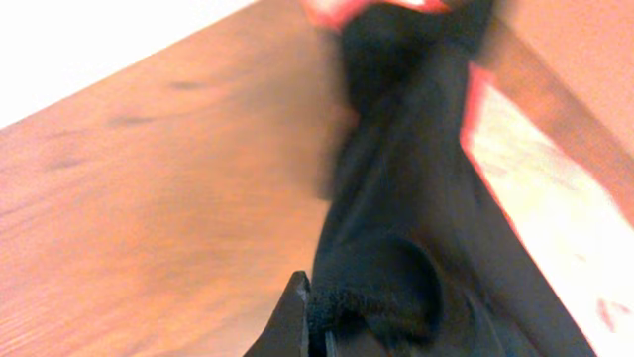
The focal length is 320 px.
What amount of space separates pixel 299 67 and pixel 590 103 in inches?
12.50

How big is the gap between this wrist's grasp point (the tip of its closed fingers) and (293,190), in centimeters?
25.6

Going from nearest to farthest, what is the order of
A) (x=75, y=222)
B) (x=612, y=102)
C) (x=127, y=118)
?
(x=612, y=102), (x=75, y=222), (x=127, y=118)

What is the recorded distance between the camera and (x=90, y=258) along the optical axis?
0.354 meters

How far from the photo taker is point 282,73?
39.0 centimetres

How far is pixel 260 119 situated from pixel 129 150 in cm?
16.4

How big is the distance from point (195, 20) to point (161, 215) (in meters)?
0.248

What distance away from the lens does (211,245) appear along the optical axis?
1.126ft

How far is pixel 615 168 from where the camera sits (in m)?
0.316

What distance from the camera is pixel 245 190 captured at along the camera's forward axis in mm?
355

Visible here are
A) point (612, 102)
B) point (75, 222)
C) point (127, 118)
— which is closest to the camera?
point (612, 102)

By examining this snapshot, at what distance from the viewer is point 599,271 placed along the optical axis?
0.936ft

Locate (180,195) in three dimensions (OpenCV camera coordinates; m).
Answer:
(-0.151, 0.021, 0.362)

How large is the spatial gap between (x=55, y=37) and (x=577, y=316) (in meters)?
0.579

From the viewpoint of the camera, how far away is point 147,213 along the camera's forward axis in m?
0.361

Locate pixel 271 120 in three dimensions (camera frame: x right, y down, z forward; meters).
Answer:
(-0.049, -0.066, 0.375)

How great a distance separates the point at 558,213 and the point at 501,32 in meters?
0.210

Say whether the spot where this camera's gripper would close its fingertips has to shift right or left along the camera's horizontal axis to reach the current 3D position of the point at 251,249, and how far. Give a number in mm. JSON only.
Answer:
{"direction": "left", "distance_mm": 66}

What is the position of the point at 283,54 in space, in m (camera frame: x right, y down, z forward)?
(-0.038, -0.152, 0.398)

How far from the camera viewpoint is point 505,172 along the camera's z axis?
31.6cm

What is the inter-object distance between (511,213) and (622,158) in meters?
0.131

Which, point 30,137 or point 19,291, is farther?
point 30,137

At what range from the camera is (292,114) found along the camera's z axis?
374 millimetres

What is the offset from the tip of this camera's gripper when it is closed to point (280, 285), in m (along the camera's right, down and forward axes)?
(-0.033, 0.074, 0.230)

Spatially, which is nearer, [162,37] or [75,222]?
[75,222]

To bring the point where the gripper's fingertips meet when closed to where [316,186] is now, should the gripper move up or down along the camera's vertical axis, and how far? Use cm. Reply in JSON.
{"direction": "up", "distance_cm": 2.4}

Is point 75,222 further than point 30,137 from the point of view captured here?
No
